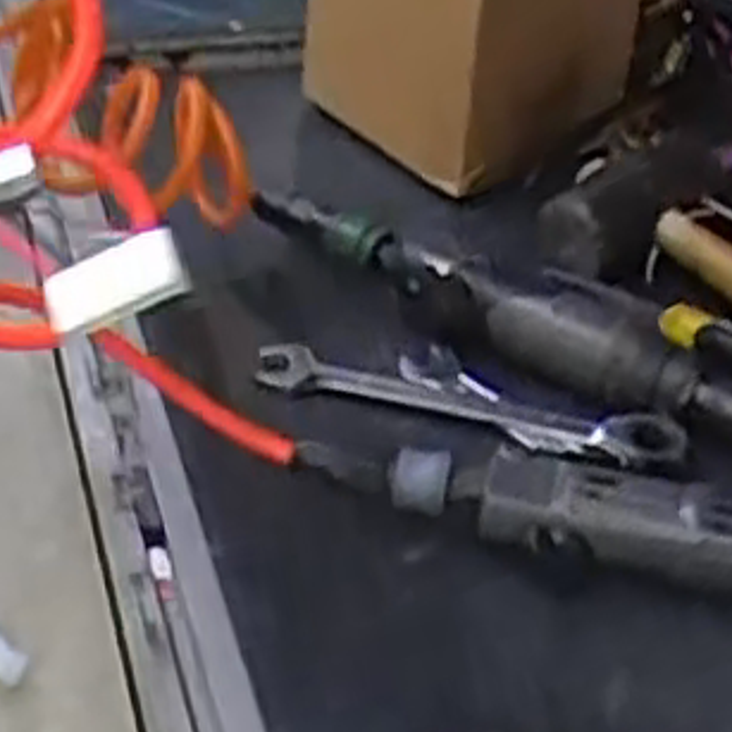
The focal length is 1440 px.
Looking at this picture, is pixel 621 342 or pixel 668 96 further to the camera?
pixel 668 96

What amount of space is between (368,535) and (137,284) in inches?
10.65

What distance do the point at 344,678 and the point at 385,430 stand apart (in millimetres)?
150

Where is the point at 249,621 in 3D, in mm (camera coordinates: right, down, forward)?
(-43, 95, 546)

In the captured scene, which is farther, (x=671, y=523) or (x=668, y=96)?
(x=668, y=96)

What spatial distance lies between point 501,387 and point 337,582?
0.143 m

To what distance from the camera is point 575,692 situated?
1.694ft

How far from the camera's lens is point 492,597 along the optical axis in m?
0.547

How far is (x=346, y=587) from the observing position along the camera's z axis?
552mm

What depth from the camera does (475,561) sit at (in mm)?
560

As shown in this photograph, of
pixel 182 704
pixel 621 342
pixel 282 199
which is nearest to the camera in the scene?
pixel 182 704

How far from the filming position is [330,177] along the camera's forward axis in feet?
2.744

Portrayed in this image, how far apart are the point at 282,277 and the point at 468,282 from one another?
4.31 inches

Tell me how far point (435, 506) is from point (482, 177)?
276 mm

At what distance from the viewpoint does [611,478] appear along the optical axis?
552 mm

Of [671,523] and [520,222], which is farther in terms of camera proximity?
[520,222]

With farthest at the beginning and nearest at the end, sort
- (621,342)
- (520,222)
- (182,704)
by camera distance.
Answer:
(520,222), (621,342), (182,704)

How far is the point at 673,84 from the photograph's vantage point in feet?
2.586

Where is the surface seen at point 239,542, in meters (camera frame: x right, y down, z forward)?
(-0.050, 0.070, 0.576)

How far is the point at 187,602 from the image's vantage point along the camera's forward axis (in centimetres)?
59.4

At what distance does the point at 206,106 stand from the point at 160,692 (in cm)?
27.0

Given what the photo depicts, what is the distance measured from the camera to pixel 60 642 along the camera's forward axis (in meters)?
0.534

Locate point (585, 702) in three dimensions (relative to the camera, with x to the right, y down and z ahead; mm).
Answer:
(79, 120, 514)
